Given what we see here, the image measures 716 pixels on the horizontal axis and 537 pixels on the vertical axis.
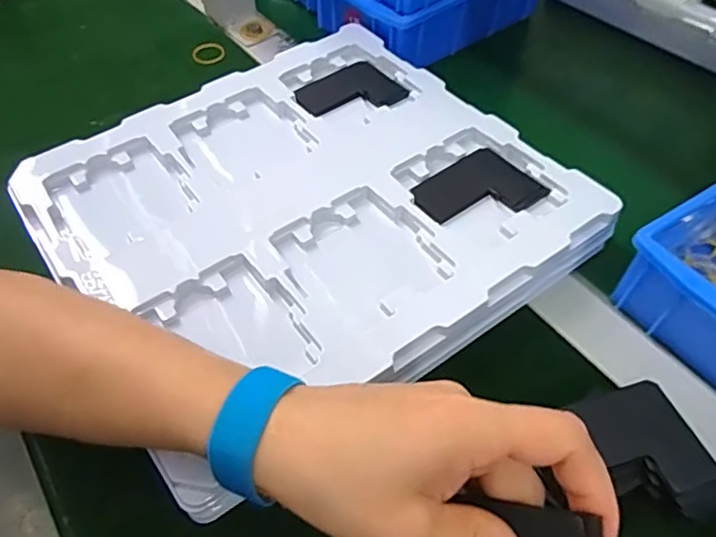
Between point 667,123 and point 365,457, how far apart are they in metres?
0.445

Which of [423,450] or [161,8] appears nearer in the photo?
[423,450]

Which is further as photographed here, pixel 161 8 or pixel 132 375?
pixel 161 8

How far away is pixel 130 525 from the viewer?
284 mm

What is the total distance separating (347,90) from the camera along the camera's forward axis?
0.474 metres

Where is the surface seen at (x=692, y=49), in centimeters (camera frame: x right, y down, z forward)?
(29.7, -19.8, 55.7)

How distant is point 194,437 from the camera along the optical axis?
23.6 centimetres

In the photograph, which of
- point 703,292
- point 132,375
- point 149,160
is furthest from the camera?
point 149,160

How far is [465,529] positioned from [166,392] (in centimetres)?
12.8

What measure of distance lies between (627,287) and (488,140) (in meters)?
0.140

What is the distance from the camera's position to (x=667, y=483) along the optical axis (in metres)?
0.293

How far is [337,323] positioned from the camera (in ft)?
1.087

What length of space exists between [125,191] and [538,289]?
28.8 cm

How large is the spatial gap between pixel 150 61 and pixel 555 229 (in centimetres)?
40.3

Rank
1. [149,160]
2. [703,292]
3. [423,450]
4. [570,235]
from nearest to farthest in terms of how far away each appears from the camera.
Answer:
[423,450], [703,292], [570,235], [149,160]

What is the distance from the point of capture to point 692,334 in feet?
1.157

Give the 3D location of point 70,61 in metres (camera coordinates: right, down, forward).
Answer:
(-0.282, -0.202, 0.532)

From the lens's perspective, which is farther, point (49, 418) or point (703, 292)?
point (703, 292)

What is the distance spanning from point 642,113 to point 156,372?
0.467 metres

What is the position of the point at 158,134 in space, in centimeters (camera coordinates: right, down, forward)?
(-15.3, -10.1, 42.1)

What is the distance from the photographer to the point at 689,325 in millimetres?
350

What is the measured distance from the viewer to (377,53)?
49.5cm

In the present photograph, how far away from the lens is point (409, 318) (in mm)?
330
